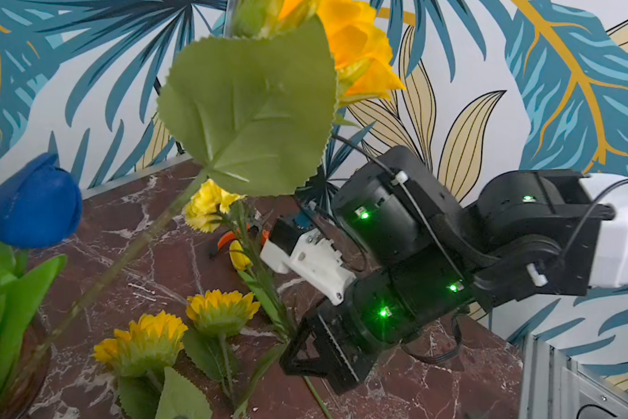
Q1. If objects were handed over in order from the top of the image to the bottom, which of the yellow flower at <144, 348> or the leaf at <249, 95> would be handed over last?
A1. the yellow flower

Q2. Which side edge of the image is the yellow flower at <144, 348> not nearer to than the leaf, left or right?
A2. right

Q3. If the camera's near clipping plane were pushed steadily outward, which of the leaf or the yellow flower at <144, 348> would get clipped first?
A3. the leaf

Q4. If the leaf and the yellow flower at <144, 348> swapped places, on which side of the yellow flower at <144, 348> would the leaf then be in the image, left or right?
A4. left

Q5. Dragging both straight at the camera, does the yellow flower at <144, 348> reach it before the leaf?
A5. no

